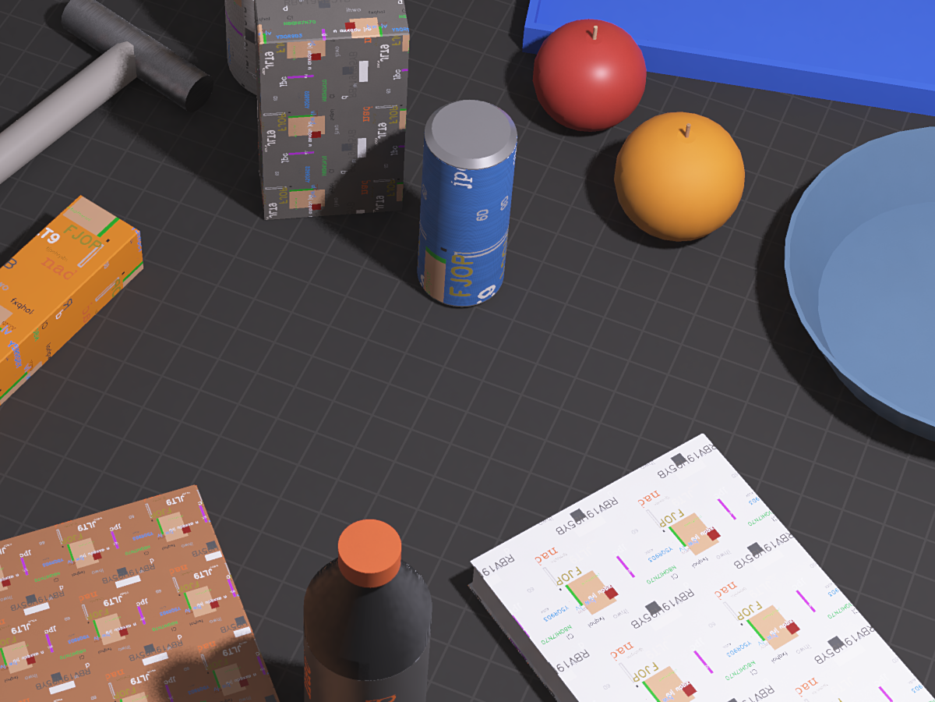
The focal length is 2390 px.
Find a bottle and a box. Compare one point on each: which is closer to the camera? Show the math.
Bottle: pixel (367, 622), depth ~ 114.8 cm
Box: pixel (331, 105), depth ~ 141.0 cm
Comparison: 114.8 < 141.0
Answer: bottle
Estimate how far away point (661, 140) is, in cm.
144.6
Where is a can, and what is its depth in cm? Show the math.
Pixel: (465, 201)
Opposite edges: (420, 200), (511, 205)
Size in the image = sqrt((511 - 420)**2 + (205 - 200)**2) = 91 px
True size ~ 5.3 cm
Distance = focal length * true size / size in the image = 2390 * 5.3 / 91 = 139.2 cm
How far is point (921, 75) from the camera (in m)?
1.58
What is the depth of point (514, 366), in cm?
142.7
